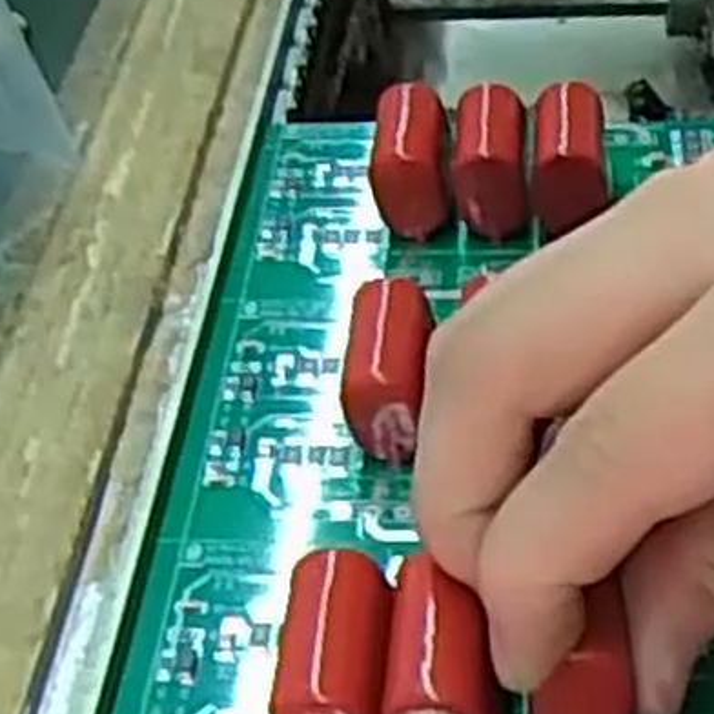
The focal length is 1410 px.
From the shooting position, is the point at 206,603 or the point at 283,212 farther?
the point at 283,212

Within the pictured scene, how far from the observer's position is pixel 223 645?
244 mm

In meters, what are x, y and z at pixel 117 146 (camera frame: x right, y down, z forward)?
(-0.054, -0.048, 0.326)

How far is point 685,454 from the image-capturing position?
0.188 meters

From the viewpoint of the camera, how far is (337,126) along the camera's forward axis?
0.341m

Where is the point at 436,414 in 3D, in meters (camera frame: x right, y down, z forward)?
(0.012, 0.008, 0.206)

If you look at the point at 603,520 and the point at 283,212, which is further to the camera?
the point at 283,212

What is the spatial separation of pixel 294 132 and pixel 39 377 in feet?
0.319

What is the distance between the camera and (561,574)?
19.3 cm

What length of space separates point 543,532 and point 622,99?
280mm

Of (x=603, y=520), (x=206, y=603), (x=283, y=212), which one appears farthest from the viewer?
(x=283, y=212)

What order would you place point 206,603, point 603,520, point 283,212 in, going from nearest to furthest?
point 603,520 → point 206,603 → point 283,212

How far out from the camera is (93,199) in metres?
0.312

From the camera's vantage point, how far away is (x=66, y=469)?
0.859 ft

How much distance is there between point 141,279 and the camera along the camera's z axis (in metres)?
0.295

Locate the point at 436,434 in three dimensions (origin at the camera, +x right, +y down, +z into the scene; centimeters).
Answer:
(1.2, 1.1, 20.6)

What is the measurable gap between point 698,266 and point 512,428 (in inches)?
1.40

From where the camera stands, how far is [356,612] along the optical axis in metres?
0.222

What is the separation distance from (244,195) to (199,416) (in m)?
0.066

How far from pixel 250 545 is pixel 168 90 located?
5.17 inches

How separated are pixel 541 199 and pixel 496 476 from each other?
107 mm

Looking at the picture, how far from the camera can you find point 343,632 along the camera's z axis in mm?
219
